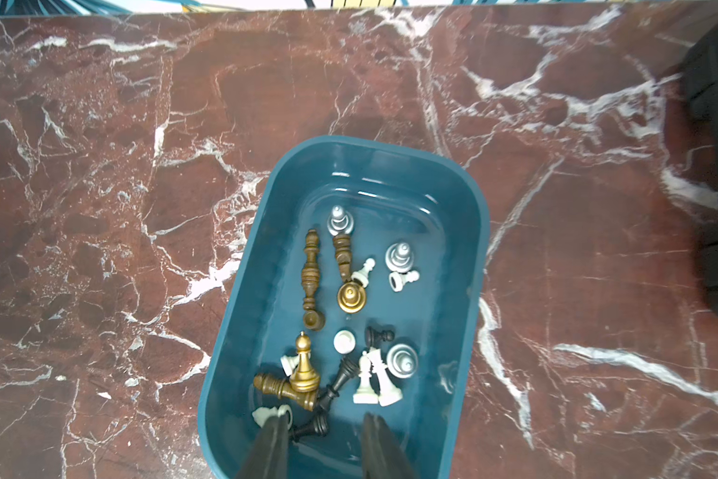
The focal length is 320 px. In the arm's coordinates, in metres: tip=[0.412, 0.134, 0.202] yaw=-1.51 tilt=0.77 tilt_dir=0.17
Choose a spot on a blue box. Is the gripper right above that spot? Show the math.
Blue box: at (473, 245)
Where the gripper would land: (345, 383)
Error right in the picture ≈ 0.094 m
Error up in the picture ≈ 0.091 m
Picture right, in the arm's axes = (cos(yaw), sin(yaw)) = (cos(-1.51), sin(-1.51)) = (0.061, -0.998)
Picture up, in the arm's axes = (-sin(yaw), cos(yaw)) = (0.998, 0.061)
Move = error right × picture right + error up × picture up = 0.094 × (0.061, -0.998) + 0.091 × (0.998, 0.061) = (0.097, -0.088) m
New position = tip + move = (0.412, 0.134) + (0.097, -0.088) = (0.509, 0.046) m
Distance to move = √(0.097² + (-0.088)²) = 0.131 m
Lined up (within 0.02 m)? 0.131 ≥ 0.02, so no
